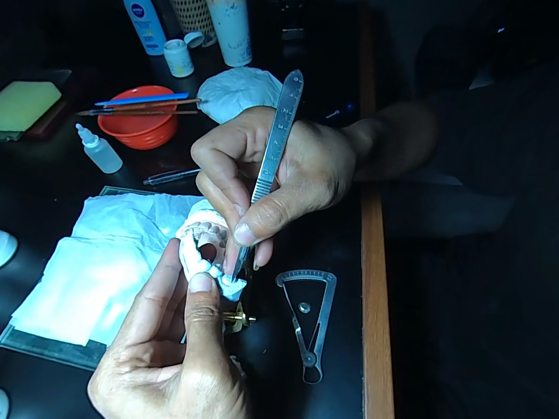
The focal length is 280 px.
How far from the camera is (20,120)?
18.03 inches

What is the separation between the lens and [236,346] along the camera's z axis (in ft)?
0.849

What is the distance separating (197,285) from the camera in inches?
6.89

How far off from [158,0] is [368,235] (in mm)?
611

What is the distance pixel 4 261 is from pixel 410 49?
3.451ft

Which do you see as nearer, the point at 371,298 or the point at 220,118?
the point at 371,298

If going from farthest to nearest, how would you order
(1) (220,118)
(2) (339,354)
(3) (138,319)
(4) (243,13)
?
(4) (243,13), (1) (220,118), (2) (339,354), (3) (138,319)

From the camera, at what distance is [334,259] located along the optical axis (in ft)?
0.984

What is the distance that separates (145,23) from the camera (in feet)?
1.744

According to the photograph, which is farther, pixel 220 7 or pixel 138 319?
pixel 220 7

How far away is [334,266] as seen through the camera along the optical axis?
0.295 metres

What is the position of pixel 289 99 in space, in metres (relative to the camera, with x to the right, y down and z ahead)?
(0.006, -0.068, 0.172)

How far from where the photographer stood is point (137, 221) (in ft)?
1.068

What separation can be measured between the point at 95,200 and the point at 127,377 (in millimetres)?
281

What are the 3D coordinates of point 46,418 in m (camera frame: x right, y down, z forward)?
(-0.241, 0.216, 0.285)

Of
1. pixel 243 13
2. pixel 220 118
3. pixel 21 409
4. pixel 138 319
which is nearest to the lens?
pixel 138 319

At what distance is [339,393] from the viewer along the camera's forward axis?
241mm

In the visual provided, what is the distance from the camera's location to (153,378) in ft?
0.475

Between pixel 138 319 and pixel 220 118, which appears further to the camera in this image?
pixel 220 118

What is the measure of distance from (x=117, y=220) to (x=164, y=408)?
252mm

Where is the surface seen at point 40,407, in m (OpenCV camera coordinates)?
(-0.249, 0.207, 0.288)

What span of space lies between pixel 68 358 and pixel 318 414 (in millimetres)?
236

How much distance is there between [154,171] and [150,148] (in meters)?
0.036
